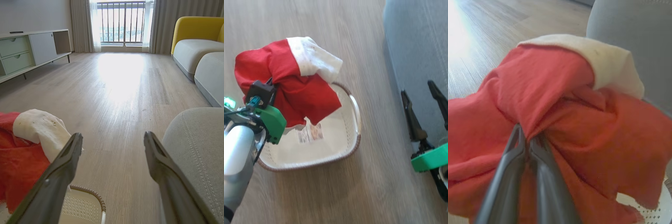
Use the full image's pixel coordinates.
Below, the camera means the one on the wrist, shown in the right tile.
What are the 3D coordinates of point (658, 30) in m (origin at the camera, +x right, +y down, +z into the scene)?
(0.196, -0.162, 0.343)

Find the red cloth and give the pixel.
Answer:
[553,102]

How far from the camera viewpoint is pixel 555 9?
41.03 inches

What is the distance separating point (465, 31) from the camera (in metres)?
1.022

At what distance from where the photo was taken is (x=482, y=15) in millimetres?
1134

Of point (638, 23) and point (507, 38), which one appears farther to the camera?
point (507, 38)

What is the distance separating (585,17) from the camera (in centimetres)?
93.3

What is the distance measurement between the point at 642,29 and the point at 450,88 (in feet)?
2.598

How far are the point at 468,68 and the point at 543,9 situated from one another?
0.665m

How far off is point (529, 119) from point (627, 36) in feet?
1.315

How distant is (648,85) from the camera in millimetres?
425

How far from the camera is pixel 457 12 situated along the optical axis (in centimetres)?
124.3

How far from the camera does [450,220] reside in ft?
1.345

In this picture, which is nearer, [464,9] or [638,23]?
[638,23]

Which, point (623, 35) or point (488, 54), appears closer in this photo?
point (623, 35)

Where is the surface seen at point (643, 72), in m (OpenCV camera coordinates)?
(0.198, -0.096, 0.416)

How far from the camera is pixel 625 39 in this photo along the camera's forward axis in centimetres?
40.6

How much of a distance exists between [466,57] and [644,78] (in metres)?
0.875
